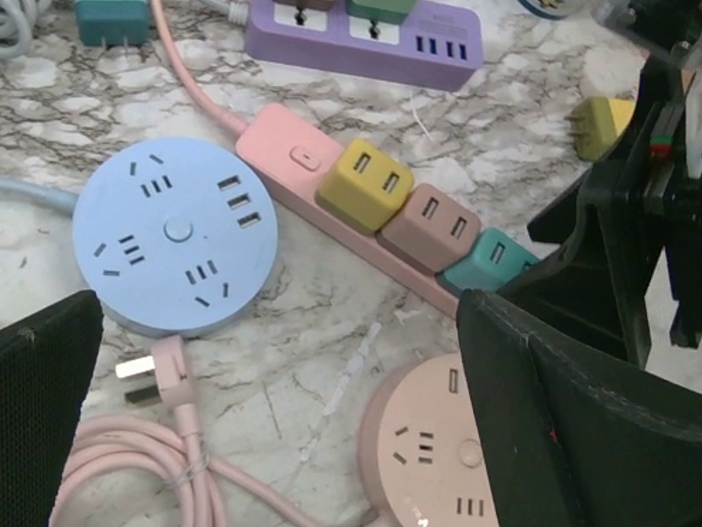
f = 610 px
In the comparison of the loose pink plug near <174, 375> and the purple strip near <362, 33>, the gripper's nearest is the loose pink plug.
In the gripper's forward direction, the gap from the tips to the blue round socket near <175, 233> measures 12.3 cm.
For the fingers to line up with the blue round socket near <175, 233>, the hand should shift 6.2 cm left.
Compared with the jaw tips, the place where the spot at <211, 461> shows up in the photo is lower.
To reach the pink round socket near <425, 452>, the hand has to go right.
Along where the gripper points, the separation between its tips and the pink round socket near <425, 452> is 3.2 cm.
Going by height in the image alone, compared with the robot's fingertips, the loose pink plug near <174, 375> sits lower.
